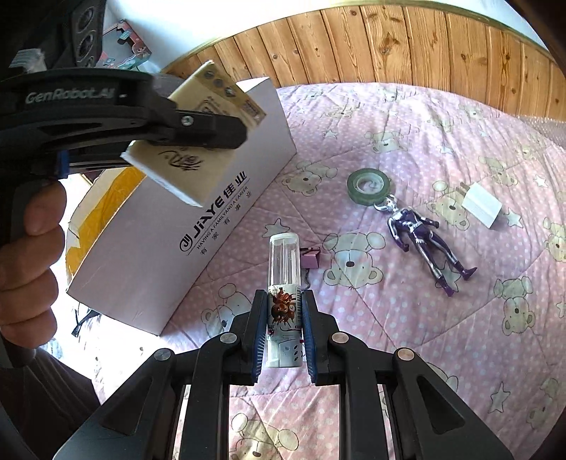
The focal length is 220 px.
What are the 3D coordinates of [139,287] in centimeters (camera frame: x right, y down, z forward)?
(-12.9, 4.2, 16.2)

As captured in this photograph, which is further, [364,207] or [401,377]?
[364,207]

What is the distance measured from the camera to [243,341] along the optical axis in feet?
0.25

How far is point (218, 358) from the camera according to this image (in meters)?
0.06

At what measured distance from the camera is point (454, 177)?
191 millimetres

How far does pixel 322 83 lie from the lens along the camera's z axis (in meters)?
0.44

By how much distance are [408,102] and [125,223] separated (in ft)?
1.53

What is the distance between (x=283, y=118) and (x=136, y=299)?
0.26 meters

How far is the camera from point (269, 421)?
0.415 feet

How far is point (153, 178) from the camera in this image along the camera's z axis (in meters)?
0.10

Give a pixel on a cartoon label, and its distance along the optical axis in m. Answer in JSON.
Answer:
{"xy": [285, 301], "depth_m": 0.111}

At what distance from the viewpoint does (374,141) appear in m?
0.26

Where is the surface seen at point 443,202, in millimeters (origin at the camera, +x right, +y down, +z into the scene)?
(168, -40, 181)

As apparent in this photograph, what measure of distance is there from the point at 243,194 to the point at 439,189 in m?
0.22

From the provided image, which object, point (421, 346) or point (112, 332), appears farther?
point (112, 332)

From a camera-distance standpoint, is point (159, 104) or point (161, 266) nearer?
point (159, 104)

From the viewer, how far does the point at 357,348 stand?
0.07 metres

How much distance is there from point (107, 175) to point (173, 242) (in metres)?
0.23
